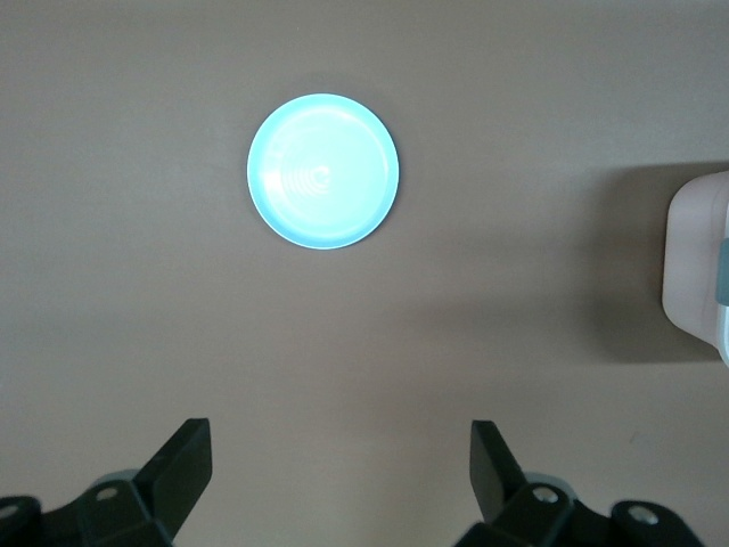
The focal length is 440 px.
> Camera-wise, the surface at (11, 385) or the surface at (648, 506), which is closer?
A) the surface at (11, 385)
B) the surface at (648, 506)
B
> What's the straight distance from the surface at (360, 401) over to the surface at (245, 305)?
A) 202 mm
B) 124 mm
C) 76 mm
A
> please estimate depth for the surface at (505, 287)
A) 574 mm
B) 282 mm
A
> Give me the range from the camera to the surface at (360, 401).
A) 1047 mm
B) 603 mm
B
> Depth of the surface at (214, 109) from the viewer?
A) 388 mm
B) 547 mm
B
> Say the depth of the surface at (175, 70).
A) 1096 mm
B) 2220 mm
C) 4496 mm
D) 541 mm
D
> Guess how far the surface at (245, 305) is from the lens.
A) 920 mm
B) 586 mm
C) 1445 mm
B
